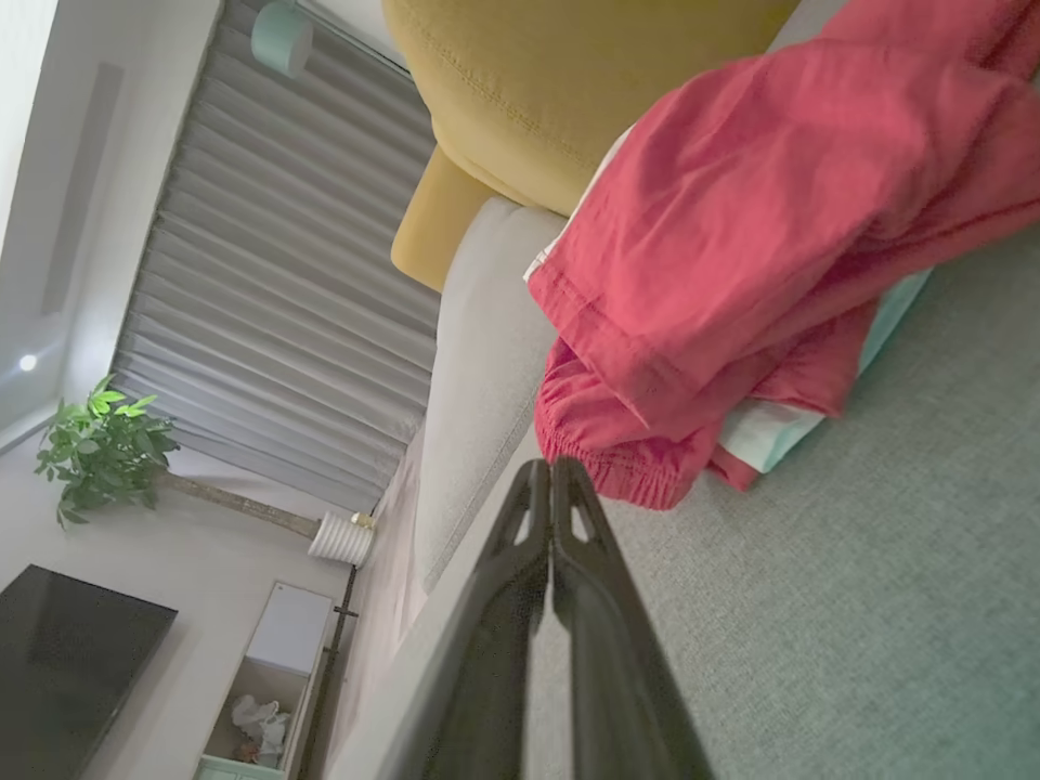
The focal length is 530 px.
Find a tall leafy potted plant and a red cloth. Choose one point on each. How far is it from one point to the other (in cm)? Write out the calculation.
Tall leafy potted plant: at (104, 445), depth ≈ 295.6 cm
Red cloth: at (850, 155), depth ≈ 14.6 cm
Offset across the image ≈ 258.1 cm
Depth offset = 295.6 - 14.6 = 281.0 cm
Straight-line distance = √(offset across the image² + depth offset²) = √(258.1² + 281.0²) = 381.5 cm
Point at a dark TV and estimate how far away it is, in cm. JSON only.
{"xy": [3, 713], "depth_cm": 194.6}
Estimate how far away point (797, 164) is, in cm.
16.0
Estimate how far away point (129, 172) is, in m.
3.110
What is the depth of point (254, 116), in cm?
316.5
